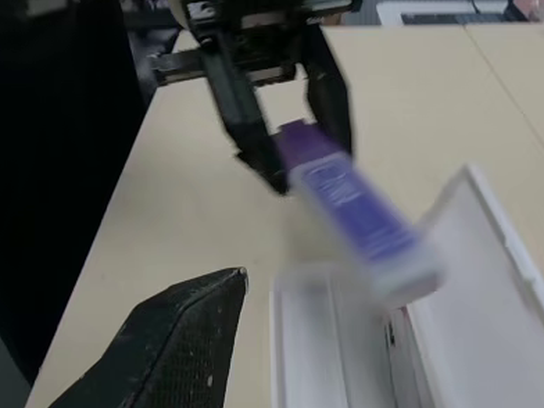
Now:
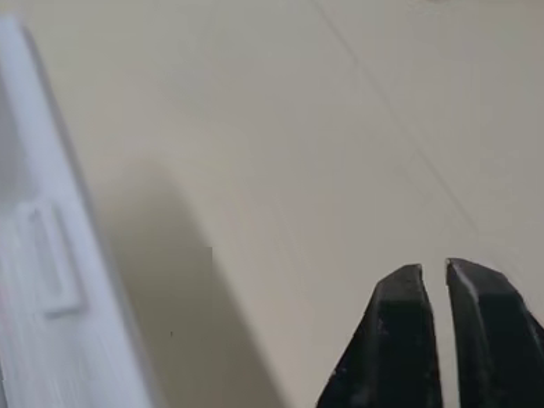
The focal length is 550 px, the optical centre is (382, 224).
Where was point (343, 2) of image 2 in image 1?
out of view
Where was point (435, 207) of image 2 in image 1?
out of view
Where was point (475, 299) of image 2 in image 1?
on the gripper
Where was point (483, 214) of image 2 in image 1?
out of view
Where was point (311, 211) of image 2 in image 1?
out of view
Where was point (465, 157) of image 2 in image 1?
out of view
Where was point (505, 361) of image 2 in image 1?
on the gripper
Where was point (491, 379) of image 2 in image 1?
on the gripper
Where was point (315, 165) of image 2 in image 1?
out of view
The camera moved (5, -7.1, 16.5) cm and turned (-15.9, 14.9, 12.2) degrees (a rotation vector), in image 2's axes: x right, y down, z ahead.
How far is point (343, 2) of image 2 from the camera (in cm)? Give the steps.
Same point in image 1: out of view, so can't triangulate
Depth ~ 35.4 cm
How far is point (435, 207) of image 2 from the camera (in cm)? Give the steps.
Same point in image 1: out of view, so can't triangulate
Depth ~ 25.7 cm
